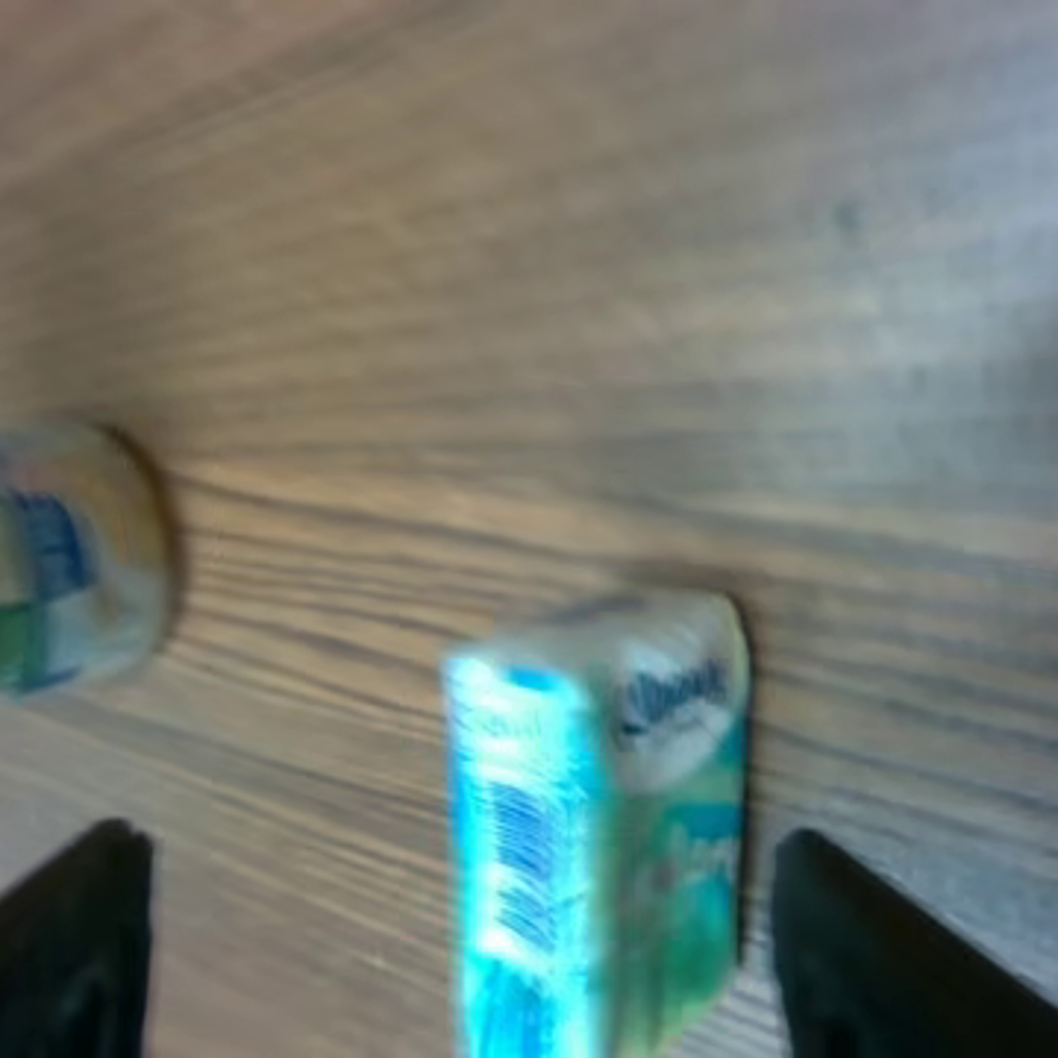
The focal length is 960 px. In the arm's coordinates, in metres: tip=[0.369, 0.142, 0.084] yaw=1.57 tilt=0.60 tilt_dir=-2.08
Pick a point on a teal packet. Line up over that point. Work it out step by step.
Teal packet: at (601, 695)
Spot straight below the gripper: (644, 741)
Gap right in the image ≈ -0.004 m
Gap up in the image ≈ 0.007 m
Image right, in the arm's axes = (cos(yaw), sin(yaw)) = (cos(1.57), sin(1.57)) = (0.001, 1.000)
Image up, in the arm's axes = (-sin(yaw), cos(yaw)) = (-1.000, 0.001)
Move = gap right × image right + gap up × image up = -0.004 × (0.001, 1.000) + 0.007 × (-1.000, 0.001) = (-0.007, -0.004) m
New position = tip + move = (0.369, 0.142) + (-0.007, -0.004) = (0.362, 0.138) m
Distance to move = √((-0.007)² + (-0.004)²) = 0.008 m
Lined up before the move (within 0.02 m)? 0.008 < 0.02, so yes
